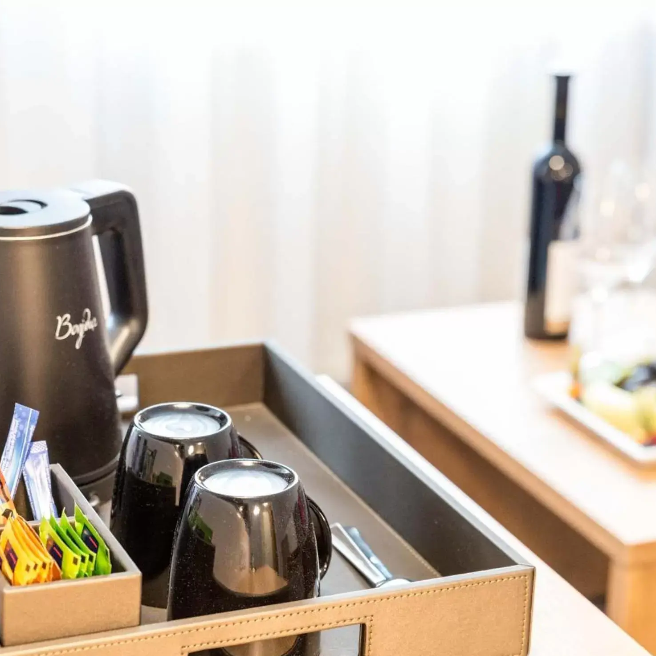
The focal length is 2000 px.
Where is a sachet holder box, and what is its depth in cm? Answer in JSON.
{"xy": [48, 596], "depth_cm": 113.9}
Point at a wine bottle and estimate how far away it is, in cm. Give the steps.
Location: (553, 231)
Edges: (547, 338), (564, 75)
Span in pixels = sqrt((564 - 547)^2 + (338 - 75)^2) = 264 px
Actual span: about 27.7 cm
Distance from the camera = focal length * actual span / span in pixels = 2000 * 27.7 / 264 = 209.8 cm
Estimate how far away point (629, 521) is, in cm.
170.1
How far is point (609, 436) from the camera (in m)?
1.844
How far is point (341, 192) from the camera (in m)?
2.578
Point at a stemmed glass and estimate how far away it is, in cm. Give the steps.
Location: (619, 265)
Edges: (602, 359), (632, 171)
Span in pixels = sqrt((632 - 602)^2 + (359 - 171)^2) = 190 px
Actual span: about 21.9 cm
Distance from the camera = focal length * actual span / span in pixels = 2000 * 21.9 / 190 = 230.5 cm
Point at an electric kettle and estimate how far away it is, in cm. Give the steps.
Location: (37, 322)
Edges: (8, 475), (46, 190)
Span in pixels = sqrt((46 - 8)^2 + (475 - 190)^2) = 288 px
Actual span: about 19.3 cm
Distance from the camera = focal length * actual span / span in pixels = 2000 * 19.3 / 288 = 134.0 cm
